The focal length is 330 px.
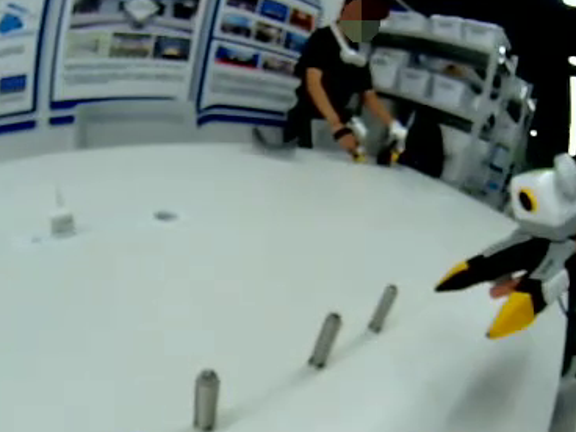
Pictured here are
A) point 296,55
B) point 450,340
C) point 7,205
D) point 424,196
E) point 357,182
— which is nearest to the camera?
point 450,340

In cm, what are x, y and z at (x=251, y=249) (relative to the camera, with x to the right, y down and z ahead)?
(-5.2, 4.7, 46.6)

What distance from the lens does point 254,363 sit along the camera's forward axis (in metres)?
0.266

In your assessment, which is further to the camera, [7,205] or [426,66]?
[426,66]

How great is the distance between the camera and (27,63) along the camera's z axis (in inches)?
52.33

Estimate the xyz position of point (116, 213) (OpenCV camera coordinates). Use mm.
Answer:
(-273, -14, 487)

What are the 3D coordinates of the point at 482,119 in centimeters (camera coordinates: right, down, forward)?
(130.7, -72.1, 193.0)

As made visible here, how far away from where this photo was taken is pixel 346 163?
4.541ft

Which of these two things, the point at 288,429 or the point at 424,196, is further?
the point at 424,196

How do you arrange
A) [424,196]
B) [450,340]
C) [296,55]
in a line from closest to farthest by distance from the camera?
[450,340] < [424,196] < [296,55]

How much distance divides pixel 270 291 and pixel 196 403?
0.201 meters

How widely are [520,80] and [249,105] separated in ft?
8.825

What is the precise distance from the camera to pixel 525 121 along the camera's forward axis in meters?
2.783

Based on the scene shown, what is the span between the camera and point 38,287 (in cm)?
28.4

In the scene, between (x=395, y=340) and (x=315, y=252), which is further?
(x=315, y=252)

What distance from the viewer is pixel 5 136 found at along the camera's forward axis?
140.6 cm

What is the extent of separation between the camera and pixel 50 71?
1.456 metres

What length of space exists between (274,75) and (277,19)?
0.486 m

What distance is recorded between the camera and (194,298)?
334 millimetres

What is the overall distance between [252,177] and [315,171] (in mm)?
292

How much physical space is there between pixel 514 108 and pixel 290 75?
89.78 inches

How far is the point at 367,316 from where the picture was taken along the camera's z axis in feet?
1.215

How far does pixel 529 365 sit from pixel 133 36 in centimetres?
231.1
